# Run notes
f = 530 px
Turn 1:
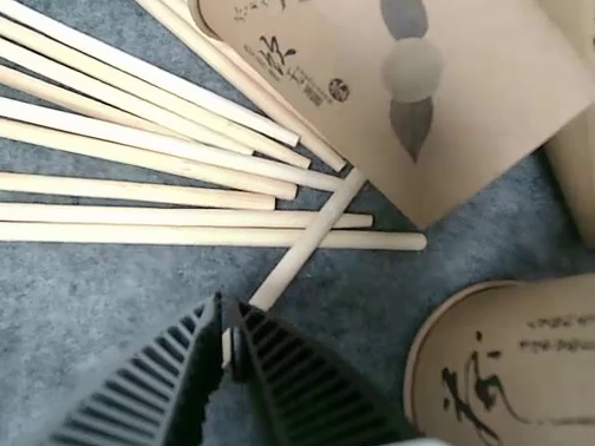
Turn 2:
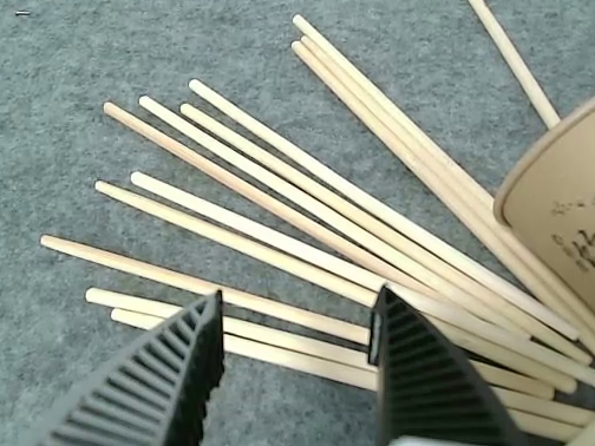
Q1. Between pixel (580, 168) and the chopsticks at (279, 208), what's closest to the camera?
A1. pixel (580, 168)

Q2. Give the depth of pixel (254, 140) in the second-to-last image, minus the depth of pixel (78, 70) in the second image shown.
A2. -10 cm

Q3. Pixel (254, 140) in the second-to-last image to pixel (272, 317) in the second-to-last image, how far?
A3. 7 cm

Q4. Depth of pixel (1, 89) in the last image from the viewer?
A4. 27 cm

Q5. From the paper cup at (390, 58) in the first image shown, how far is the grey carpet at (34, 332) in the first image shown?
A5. 12 cm

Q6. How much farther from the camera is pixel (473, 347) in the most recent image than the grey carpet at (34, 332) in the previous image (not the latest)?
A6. 3 cm

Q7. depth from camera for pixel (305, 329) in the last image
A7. 19 cm

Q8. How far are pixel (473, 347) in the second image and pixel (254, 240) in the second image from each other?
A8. 9 cm

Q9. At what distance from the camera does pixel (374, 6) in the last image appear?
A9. 28 cm

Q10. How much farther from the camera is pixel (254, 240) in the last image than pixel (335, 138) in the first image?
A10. 7 cm

